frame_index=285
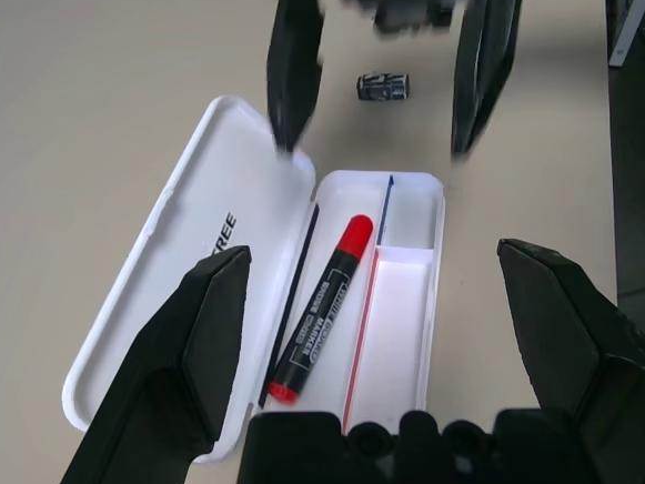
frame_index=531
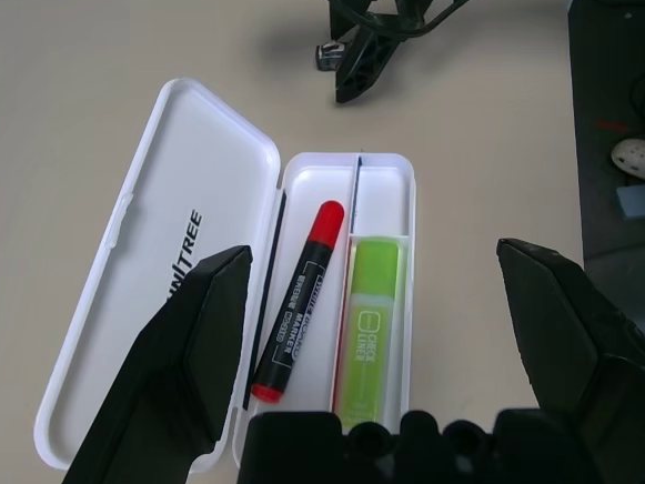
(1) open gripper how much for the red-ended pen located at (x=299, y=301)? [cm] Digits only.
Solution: 1.7
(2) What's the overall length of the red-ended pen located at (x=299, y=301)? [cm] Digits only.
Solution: 12.5
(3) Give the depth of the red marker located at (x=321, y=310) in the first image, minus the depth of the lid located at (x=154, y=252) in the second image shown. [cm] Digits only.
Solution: 3.9
